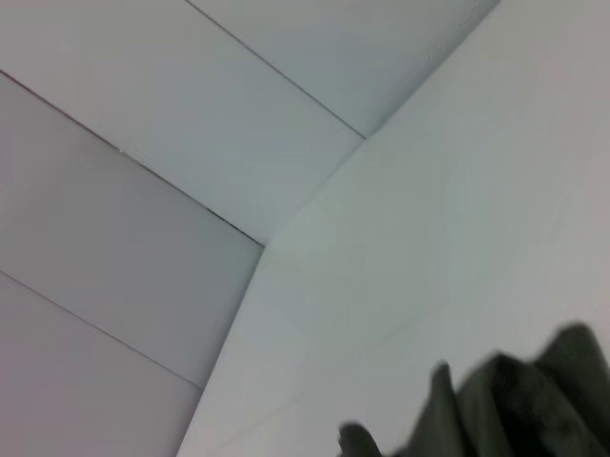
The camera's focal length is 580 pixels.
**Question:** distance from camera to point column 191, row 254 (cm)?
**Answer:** 122.3

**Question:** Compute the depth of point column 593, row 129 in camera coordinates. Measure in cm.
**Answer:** 47.0

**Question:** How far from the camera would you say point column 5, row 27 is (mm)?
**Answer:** 1102

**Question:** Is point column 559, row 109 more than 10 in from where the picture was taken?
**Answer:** Yes

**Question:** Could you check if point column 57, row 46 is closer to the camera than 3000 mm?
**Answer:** Yes

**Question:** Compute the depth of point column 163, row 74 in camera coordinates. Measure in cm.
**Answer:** 110.2

